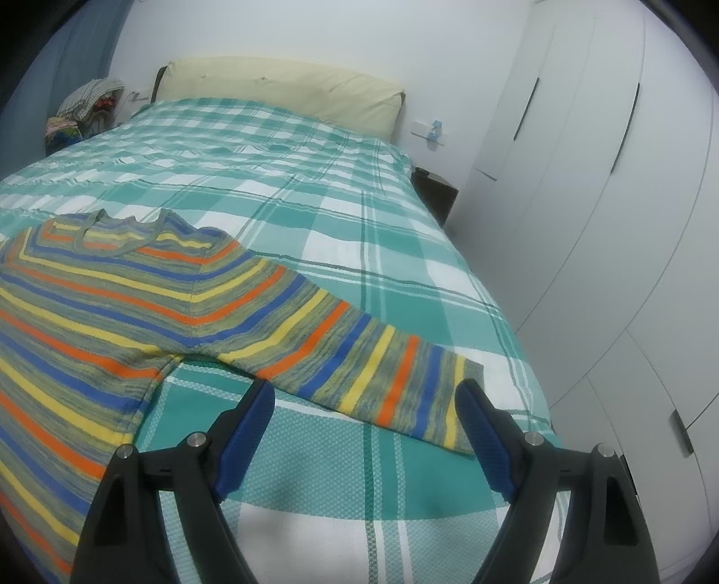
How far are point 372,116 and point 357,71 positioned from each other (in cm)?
34.3

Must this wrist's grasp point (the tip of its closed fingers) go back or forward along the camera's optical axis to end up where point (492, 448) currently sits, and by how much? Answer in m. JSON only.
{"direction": "back", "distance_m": 0.057}

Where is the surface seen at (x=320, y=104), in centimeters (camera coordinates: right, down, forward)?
(-24.6, -115.1, 124.0)

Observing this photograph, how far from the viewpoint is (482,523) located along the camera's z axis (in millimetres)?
143

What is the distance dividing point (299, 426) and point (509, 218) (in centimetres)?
147.3

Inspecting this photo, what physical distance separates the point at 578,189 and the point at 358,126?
1.189 metres

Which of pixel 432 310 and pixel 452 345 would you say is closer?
pixel 452 345

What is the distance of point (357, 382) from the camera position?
0.218 m

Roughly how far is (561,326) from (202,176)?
4.019ft

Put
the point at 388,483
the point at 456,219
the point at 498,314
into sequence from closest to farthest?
the point at 388,483
the point at 498,314
the point at 456,219

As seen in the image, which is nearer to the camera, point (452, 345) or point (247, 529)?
point (247, 529)

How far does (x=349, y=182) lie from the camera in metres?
0.704

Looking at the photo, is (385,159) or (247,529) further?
(385,159)

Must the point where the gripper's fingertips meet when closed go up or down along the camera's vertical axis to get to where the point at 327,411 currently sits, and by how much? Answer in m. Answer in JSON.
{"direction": "down", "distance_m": 0.037}

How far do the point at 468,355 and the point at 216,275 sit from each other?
281 mm

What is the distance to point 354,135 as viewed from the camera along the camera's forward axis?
4.167 ft

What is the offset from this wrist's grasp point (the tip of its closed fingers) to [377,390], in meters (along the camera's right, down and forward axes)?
(0.010, 0.029, 0.088)

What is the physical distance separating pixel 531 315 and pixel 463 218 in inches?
37.82

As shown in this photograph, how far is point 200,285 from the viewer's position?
0.795ft

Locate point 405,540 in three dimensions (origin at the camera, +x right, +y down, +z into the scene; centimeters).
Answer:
(2.6, 14.5, 12.7)

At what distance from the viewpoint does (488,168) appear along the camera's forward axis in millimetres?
1495

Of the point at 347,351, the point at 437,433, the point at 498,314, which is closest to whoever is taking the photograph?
the point at 437,433

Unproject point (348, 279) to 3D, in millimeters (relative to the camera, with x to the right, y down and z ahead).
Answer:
(-18, -34, 321)

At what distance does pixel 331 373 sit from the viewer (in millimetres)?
219

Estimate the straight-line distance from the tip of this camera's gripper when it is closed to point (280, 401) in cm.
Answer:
8.6

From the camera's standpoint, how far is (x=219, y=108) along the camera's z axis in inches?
41.98

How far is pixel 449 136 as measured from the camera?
1556 mm
